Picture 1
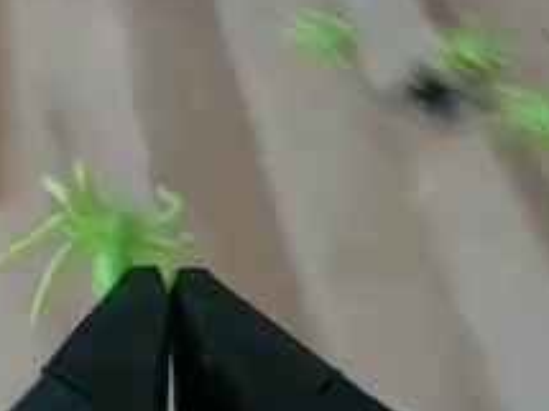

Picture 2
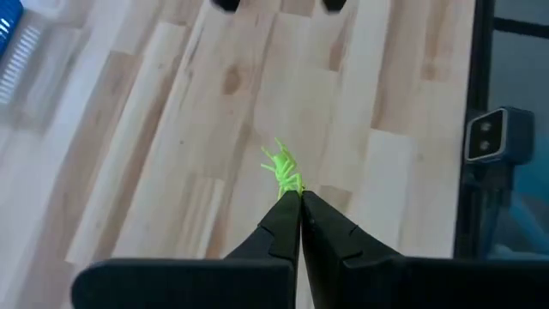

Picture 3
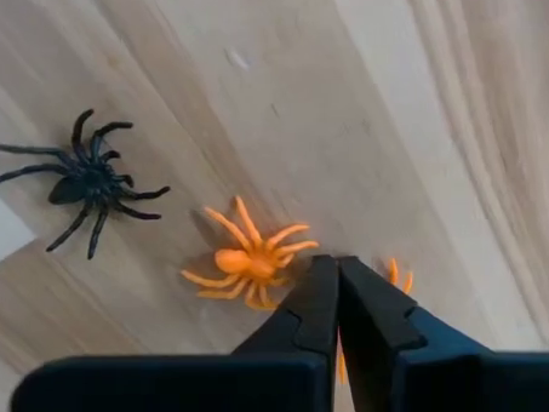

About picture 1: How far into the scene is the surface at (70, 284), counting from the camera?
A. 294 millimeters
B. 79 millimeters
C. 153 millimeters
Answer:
A.
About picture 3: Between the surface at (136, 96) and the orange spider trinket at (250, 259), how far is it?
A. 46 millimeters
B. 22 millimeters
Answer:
A.
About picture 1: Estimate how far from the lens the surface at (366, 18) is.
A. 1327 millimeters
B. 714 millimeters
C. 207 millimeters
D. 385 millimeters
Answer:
D.
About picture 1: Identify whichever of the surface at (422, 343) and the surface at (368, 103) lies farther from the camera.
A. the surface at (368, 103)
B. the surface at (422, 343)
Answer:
A.
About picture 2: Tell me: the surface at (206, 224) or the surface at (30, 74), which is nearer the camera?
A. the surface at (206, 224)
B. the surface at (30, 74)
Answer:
A.
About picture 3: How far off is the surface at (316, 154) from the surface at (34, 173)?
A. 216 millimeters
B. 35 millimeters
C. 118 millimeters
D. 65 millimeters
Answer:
D.
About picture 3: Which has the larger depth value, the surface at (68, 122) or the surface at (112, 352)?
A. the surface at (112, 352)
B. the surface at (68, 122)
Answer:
A.
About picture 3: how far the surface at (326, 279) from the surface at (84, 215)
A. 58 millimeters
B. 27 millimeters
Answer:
A.
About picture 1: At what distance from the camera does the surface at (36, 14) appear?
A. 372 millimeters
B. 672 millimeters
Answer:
A.
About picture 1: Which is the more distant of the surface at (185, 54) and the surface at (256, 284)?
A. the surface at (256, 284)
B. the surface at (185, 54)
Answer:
B.
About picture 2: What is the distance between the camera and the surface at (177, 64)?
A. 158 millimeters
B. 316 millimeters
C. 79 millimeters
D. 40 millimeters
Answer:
B.
